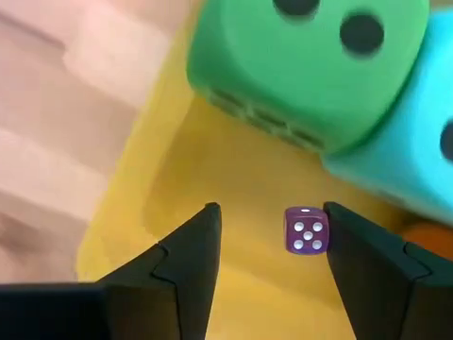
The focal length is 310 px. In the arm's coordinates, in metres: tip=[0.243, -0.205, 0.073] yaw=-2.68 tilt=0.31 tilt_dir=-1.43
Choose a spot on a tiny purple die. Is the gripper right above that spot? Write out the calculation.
Tiny purple die: pixel (307, 231)
Where the gripper would land: (279, 221)
Error right in the picture ≈ 0.007 m
Error up in the picture ≈ -0.001 m
Picture right, in the arm's axes = (cos(yaw), sin(yaw)) = (cos(-2.68), sin(-2.68)) = (-0.895, -0.445)
Picture up, in the arm's axes = (-sin(yaw), cos(yaw)) = (0.445, -0.895)
Move = error right · picture right + error up · picture up = 0.007 · (-0.895, -0.445) + (-0.001) · (0.445, -0.895) = (-0.007, -0.002) m
Goal = tip + move = (0.243, -0.205) + (-0.007, -0.002) = (0.236, -0.207) m
Distance to move = √((-0.007)² + (-0.002)²) = 0.007 m
Lined up (within 0.02 m)? 0.007 < 0.02, so yes
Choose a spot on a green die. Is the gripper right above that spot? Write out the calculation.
Green die: pixel (308, 66)
Where the gripper would land: (279, 221)
Error right in the picture ≈ 0.010 m
Error up in the picture ≈ 0.054 m
Picture right, in the arm's axes = (cos(yaw), sin(yaw)) = (cos(-2.68), sin(-2.68)) = (-0.895, -0.445)
Picture up, in the arm's axes = (-sin(yaw), cos(yaw)) = (0.445, -0.895)
Move = error right · picture right + error up · picture up = 0.010 · (-0.895, -0.445) + 0.054 · (0.445, -0.895) = (0.015, -0.053) m
Goal = tip + move = (0.243, -0.205) + (0.015, -0.053) = (0.258, -0.258) m
Distance to move = √(0.015² + (-0.053)²) = 0.055 m
Lined up (within 0.02 m)? 0.055 ≥ 0.02, so no
